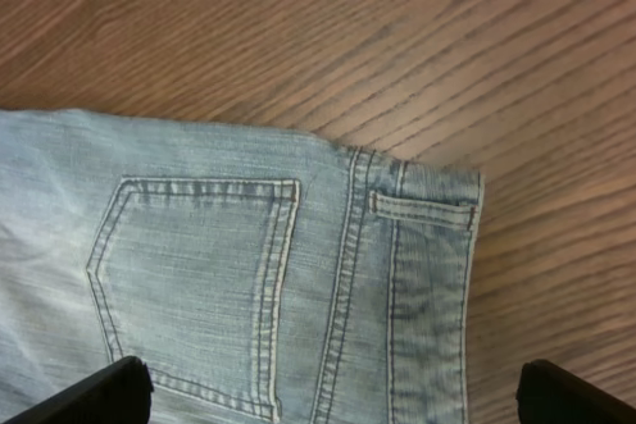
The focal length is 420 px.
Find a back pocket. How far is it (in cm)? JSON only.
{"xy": [187, 258], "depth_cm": 24.9}
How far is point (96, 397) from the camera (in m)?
0.075
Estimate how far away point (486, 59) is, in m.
0.211
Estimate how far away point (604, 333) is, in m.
0.209
